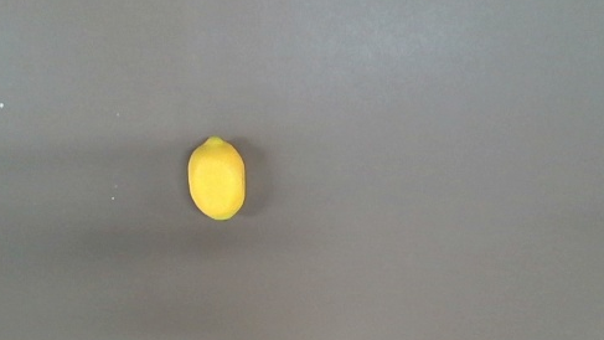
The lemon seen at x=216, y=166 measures 5.9 centimeters across.
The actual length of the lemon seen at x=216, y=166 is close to 8.9 centimeters.
